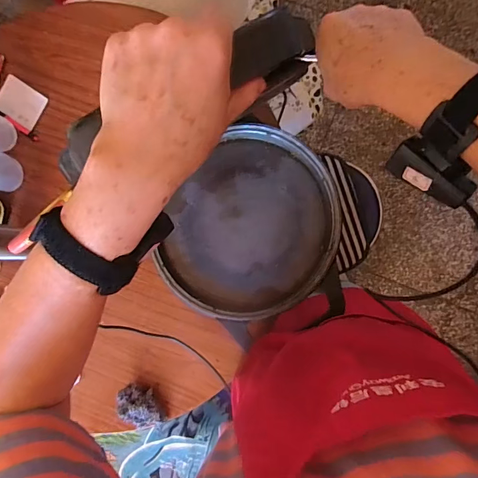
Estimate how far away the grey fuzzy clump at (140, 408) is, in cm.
75.3
